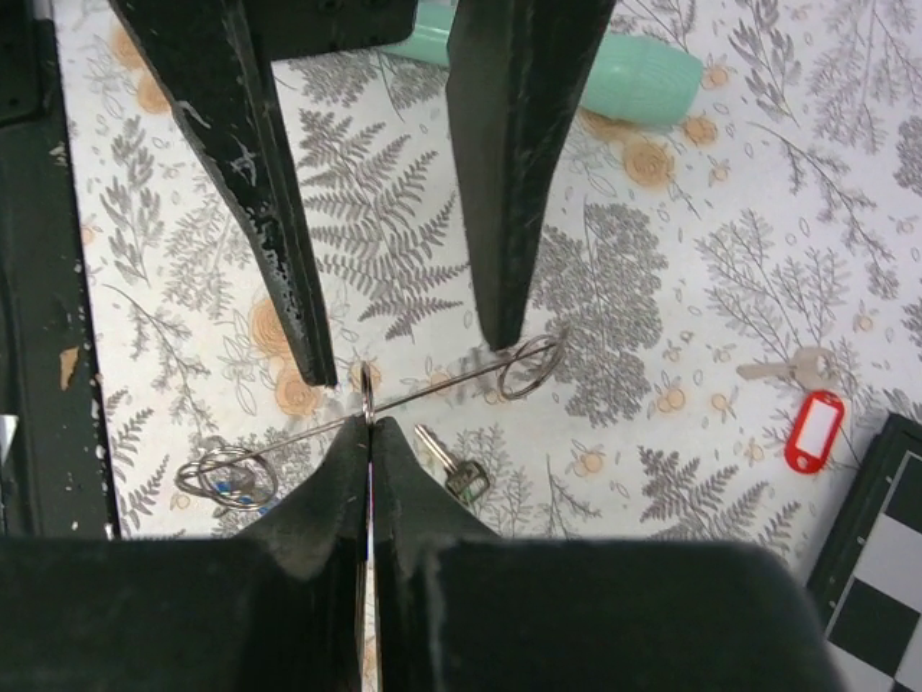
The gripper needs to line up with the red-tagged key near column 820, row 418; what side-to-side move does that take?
right 25cm
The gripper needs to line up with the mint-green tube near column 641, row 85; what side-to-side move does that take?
right 15cm
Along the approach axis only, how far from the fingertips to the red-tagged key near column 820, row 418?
~11cm
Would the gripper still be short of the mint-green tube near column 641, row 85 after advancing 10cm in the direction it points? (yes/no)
yes
